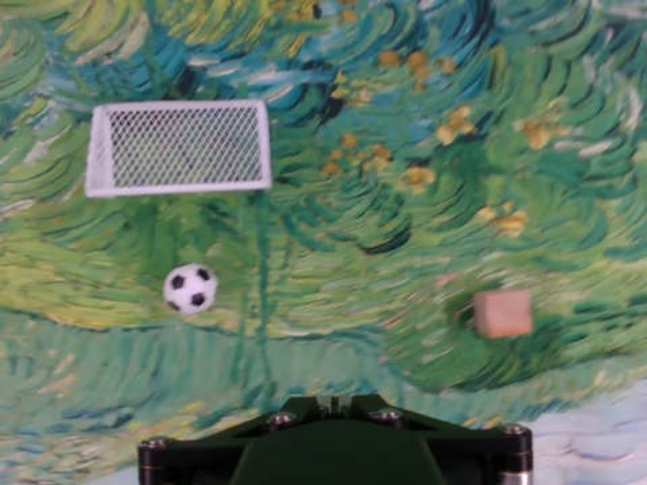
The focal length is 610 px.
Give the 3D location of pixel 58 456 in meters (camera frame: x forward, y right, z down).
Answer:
(0.442, -0.190, 0.154)

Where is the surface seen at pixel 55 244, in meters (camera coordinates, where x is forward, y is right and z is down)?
(0.441, -0.191, 0.002)

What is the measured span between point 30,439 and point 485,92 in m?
0.418

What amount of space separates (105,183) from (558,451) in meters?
0.384

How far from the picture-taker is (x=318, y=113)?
449 mm

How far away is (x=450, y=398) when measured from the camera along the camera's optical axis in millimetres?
455

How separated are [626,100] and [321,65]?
0.233 meters

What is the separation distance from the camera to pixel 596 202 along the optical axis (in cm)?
46.0

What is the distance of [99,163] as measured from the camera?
0.408 m

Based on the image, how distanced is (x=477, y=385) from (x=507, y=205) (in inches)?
5.44

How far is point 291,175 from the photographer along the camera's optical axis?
1.474 feet

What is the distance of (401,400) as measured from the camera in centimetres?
45.4

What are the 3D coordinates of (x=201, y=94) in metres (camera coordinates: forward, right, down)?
(0.445, -0.088, -0.107)

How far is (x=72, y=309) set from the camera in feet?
1.447

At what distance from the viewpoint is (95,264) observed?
0.442 metres

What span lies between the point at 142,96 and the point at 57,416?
238 millimetres

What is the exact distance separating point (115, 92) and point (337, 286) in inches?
8.35

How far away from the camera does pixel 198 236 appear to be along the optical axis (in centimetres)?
44.6
